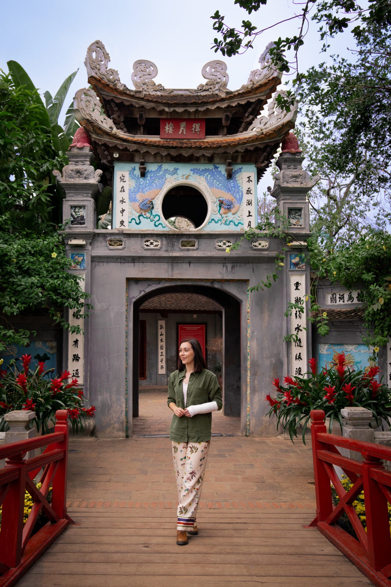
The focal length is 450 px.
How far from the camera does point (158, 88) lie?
8.55 m

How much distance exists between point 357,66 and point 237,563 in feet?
26.0

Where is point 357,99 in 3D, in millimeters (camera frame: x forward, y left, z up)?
(7348, -2620, 3140)

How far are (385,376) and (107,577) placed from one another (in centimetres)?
571

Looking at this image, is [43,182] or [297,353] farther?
[43,182]

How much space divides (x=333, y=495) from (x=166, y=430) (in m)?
4.70

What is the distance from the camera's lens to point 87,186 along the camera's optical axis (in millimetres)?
7887

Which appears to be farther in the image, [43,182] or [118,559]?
[43,182]

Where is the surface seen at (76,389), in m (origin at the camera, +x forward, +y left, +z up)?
(5.91, 1.55, -1.24)

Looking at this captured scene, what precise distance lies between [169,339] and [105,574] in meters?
14.8

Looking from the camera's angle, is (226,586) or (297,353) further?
(297,353)

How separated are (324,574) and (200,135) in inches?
292

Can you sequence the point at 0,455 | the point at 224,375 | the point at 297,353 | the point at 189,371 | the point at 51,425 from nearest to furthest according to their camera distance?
the point at 0,455
the point at 189,371
the point at 51,425
the point at 297,353
the point at 224,375

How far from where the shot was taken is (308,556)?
3195 millimetres

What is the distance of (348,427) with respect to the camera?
455 cm

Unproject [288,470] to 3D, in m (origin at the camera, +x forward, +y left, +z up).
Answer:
(5.87, -1.20, -2.28)

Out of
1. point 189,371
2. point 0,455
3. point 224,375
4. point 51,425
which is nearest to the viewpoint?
point 0,455

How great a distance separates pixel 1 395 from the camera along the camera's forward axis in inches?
211

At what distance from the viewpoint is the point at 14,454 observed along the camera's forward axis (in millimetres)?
2846

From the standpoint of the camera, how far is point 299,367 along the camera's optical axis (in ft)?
25.4

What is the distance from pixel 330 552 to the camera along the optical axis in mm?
3271

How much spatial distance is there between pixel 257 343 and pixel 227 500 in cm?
350

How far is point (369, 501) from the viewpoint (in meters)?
2.86
